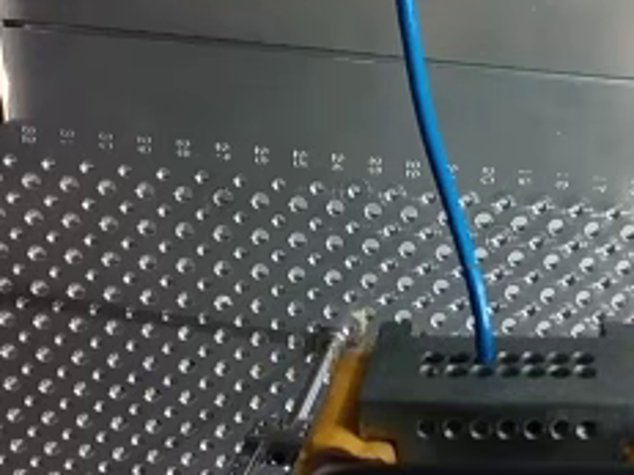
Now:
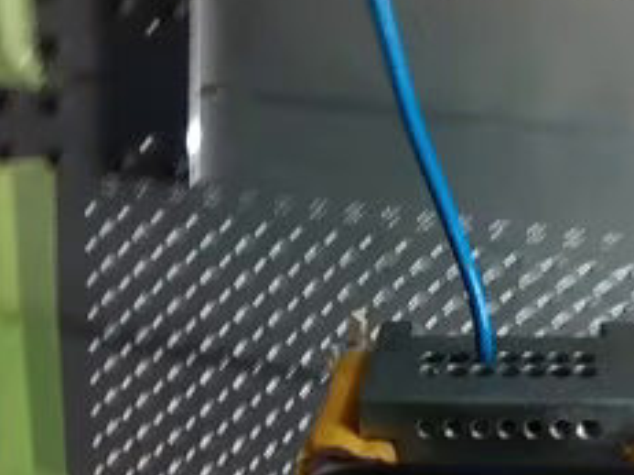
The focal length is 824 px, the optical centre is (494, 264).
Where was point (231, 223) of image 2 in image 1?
[54, 160]
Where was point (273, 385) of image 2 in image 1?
[112, 326]
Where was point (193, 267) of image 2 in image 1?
[16, 207]
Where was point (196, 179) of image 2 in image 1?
[9, 117]
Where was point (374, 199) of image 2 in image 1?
[207, 130]
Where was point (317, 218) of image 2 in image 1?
[146, 152]
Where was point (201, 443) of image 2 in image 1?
[41, 387]
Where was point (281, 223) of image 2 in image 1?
[107, 159]
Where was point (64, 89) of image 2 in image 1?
out of view
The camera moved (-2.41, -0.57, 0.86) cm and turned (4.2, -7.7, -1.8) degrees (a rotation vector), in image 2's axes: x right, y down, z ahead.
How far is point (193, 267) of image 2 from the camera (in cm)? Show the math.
Same point in image 1: (16, 207)
Lens distortion: small
Without the rotation = (16, 207) rotated by (-4.2, 7.7, 1.8) degrees = (156, 257)
Disparity in x = 156 - 193 = -37 px
Pixels from centre = 156 - 494 = -338 px
Depth = (focal length * move right - pixels from centre * move ahead) / disparity = (824 * (-2.41) - (-338) * 0.86) / (-37) = (-1985.84 - (-290.68)) / (-37) = -1695.16 / (-37) = 45.8 cm
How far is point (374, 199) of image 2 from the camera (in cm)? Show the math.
Same point in image 1: (207, 130)
Lens distortion: small
Without the rotation = (207, 130) rotated by (-4.2, 7.7, 1.8) degrees = (332, 188)
Disparity in x = 332 - 374 = -42 px
Pixels from centre = 332 - 494 = -162 px
Depth = (focal length * move right - pixels from centre * move ahead) / disparity = (824 * (-2.41) - (-162) * 0.86) / (-42) = (-1985.84 - (-139.32)) / (-42) = -1846.52 / (-42) = 44.0 cm
